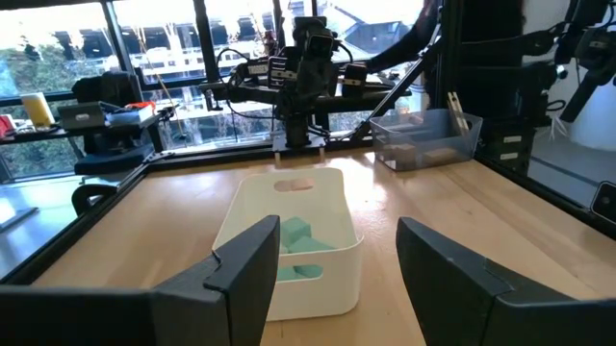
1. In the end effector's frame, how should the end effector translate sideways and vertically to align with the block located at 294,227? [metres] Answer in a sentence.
It's 0.032 meters to the left and 0.142 meters down.
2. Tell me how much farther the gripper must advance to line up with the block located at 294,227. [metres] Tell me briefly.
Around 0.255 meters to go.
